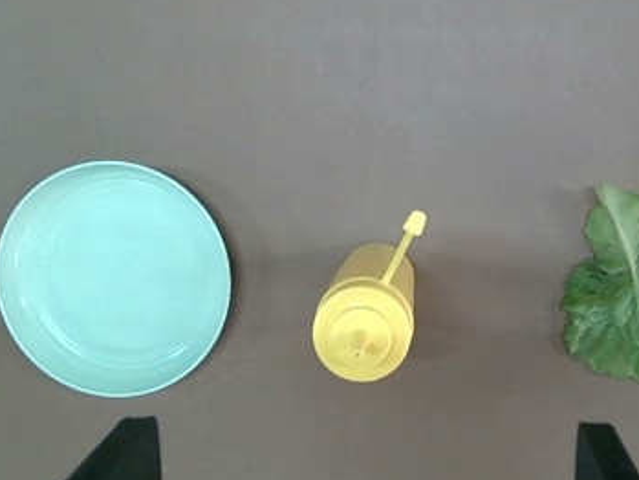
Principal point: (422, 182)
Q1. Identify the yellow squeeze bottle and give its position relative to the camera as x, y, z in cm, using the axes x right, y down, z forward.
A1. (-3.5, 8.9, 42.9)

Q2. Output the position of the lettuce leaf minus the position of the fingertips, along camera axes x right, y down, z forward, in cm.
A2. (18.0, 3.4, 41.0)

